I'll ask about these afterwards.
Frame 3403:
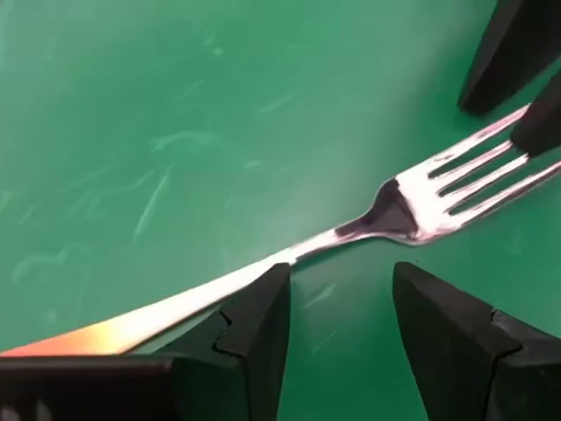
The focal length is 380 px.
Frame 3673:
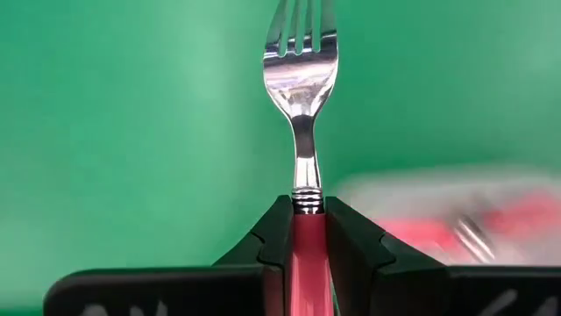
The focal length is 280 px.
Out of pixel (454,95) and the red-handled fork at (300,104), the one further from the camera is pixel (454,95).
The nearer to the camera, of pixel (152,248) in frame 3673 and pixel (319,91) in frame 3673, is pixel (319,91) in frame 3673.
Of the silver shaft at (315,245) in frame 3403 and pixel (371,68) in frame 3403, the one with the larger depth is pixel (371,68) in frame 3403.
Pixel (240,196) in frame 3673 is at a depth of 24.7cm.
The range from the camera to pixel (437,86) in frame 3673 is 21.8cm.
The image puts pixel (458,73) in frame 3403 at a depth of 14.1cm.
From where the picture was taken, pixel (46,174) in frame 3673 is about 24.2cm away.
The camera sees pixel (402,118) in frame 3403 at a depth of 13.7cm.
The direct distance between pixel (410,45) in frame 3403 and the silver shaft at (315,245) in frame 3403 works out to 9.0cm.
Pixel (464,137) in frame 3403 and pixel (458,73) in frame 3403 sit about 2.8cm from each other.
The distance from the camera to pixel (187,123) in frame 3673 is 22.8cm.
